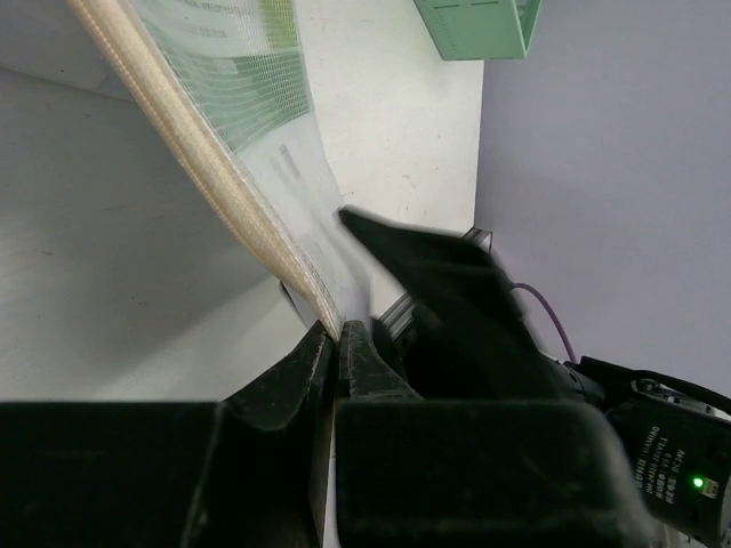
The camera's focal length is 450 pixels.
Can you tell how far the surface at (465,225) is from the camera?
Options: 20.3 centimetres | 37.2 centimetres | 68.3 centimetres
Answer:
68.3 centimetres
What's the depth of the surface at (657,180) in this frame?
Options: 97.7 centimetres | 61.7 centimetres
Answer:
61.7 centimetres
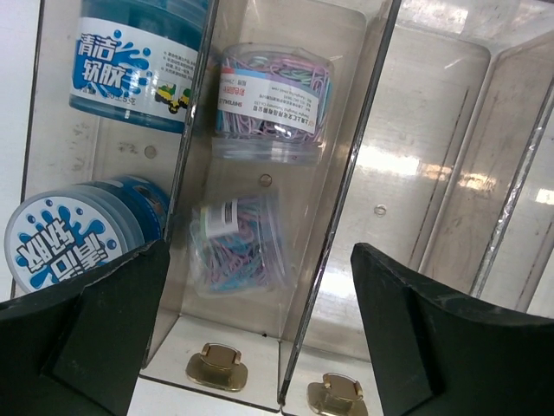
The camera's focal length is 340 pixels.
Can you tell how far the blue tub near (138,65) is from the camera?
Options: 23.7 centimetres | 36.6 centimetres | 56.4 centimetres | 15.4 centimetres
Answer:
15.4 centimetres
What's the depth of the surface at (433,194) in this frame?
Options: 36.9 centimetres | 13.1 centimetres | 21.9 centimetres
Answer:
21.9 centimetres
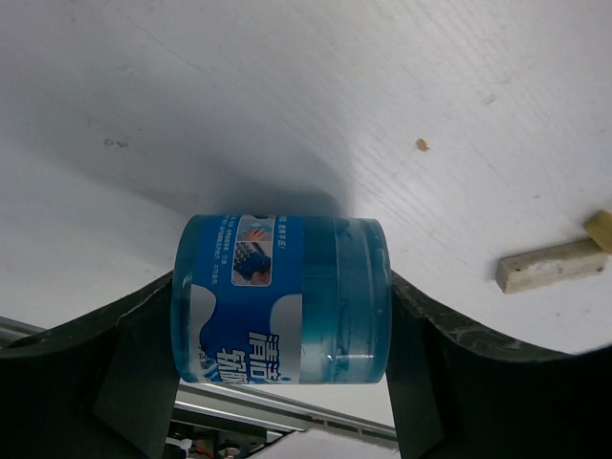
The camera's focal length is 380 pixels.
Can you tell how far the blue jar near (282,295) is from the camera?
Options: 5.9 centimetres | 11.5 centimetres | 3.0 centimetres | 1.5 centimetres
Answer:
11.5 centimetres
What's the depth of the surface at (479,55) in this frame?
Options: 13.0 centimetres | 20.1 centimetres
Answer:
13.0 centimetres
